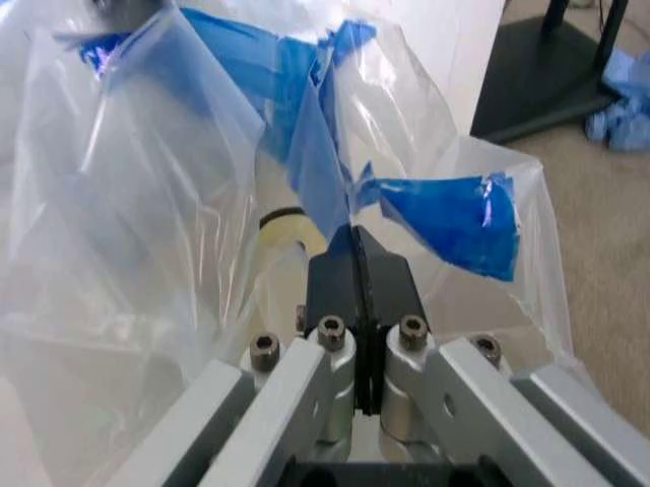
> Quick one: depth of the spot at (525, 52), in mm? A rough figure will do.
around 1164 mm
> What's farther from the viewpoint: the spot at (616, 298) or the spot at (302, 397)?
the spot at (616, 298)
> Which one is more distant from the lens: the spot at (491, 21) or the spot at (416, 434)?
the spot at (491, 21)
